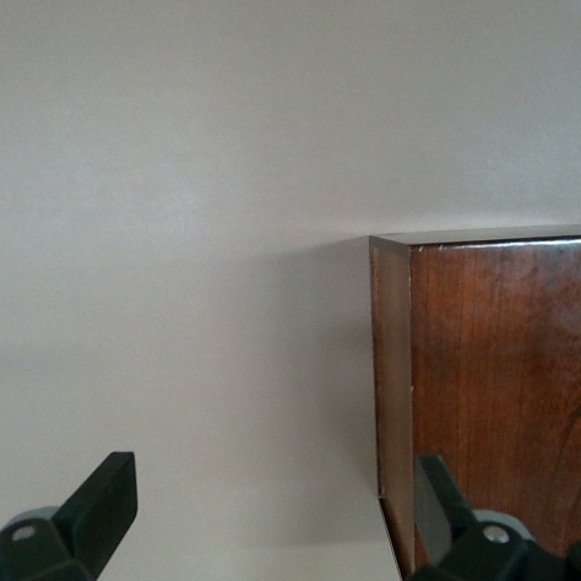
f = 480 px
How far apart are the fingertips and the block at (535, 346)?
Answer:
11.2 in away.
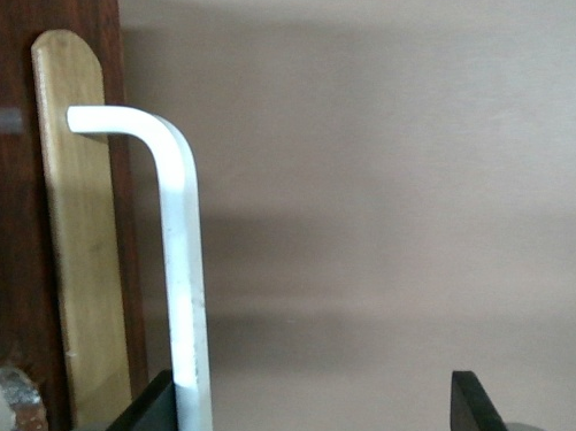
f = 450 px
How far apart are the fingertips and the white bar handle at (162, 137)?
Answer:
4.2 in away.
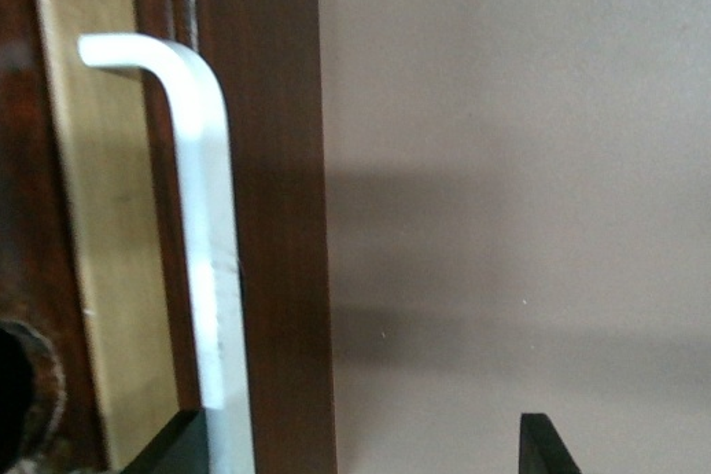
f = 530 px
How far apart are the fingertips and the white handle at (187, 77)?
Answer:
4.5 in away.
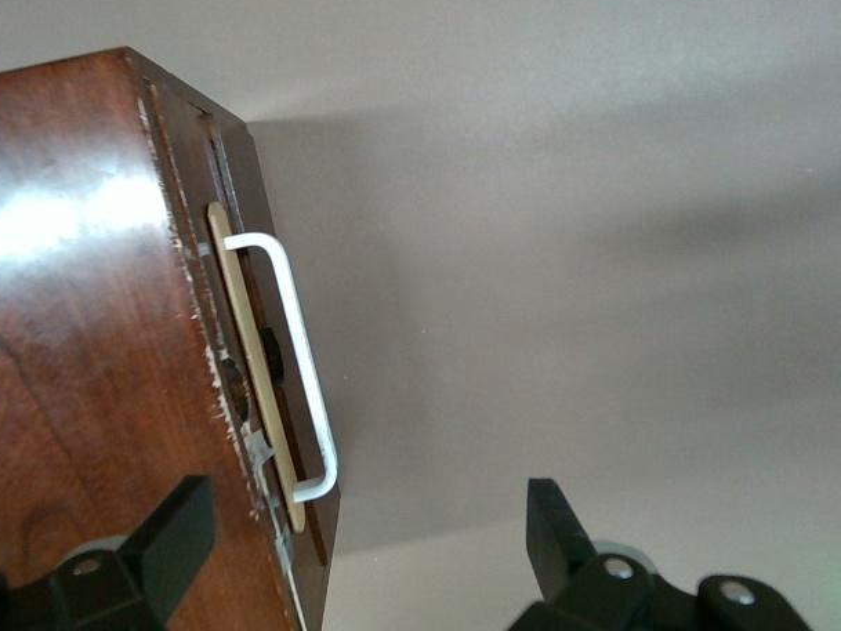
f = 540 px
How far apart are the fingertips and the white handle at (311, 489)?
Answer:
7.0 in away.
